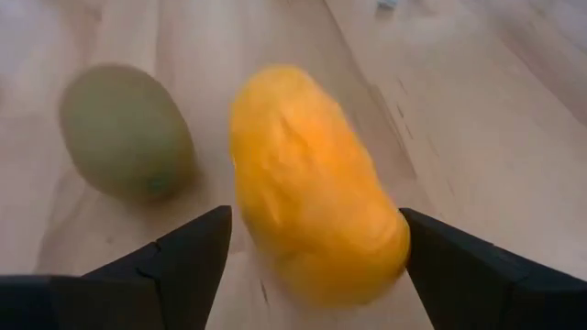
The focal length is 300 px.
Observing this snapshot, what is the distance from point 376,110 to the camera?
181 millimetres

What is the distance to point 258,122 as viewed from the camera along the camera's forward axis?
98 millimetres

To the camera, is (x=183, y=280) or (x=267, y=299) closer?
(x=183, y=280)

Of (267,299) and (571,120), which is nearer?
(267,299)

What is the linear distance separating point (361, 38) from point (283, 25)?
0.201 ft

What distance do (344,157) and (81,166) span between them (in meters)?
0.106

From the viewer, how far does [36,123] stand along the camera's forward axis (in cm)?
17.8

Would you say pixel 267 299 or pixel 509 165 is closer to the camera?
pixel 267 299

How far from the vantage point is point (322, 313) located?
0.120m

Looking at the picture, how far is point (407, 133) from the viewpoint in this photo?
0.170m

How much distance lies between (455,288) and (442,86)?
15.5 centimetres

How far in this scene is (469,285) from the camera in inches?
2.72

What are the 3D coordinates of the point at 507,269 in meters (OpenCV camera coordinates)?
(0.046, 0.022, 0.062)

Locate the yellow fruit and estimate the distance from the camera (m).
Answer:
(312, 183), 0.084 m

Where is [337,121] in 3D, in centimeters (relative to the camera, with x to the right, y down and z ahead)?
(1.5, -1.5, 9.6)

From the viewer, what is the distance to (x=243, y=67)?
204 millimetres

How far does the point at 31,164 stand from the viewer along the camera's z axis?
0.162 metres

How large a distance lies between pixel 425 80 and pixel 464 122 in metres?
0.040
